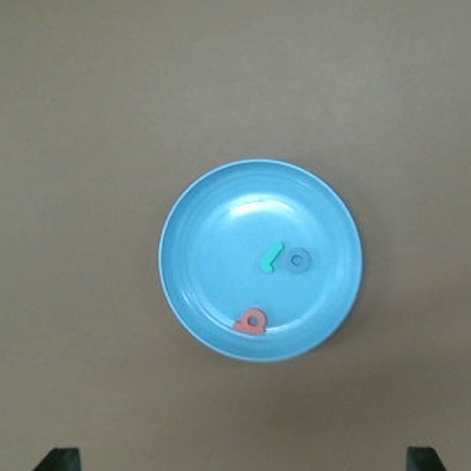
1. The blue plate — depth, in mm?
549
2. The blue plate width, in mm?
197
